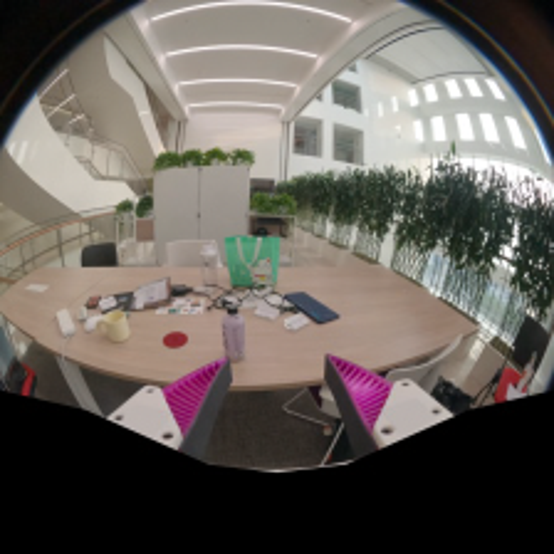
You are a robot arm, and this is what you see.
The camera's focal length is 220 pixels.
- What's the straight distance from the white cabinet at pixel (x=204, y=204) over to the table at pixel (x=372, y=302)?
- 9.3 feet
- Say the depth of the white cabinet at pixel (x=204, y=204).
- 9.9 feet
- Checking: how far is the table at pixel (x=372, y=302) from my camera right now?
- 3.4 feet
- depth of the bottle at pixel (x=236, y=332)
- 1.9 feet
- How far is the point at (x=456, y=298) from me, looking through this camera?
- 5.9 feet
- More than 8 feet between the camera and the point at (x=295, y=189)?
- Yes
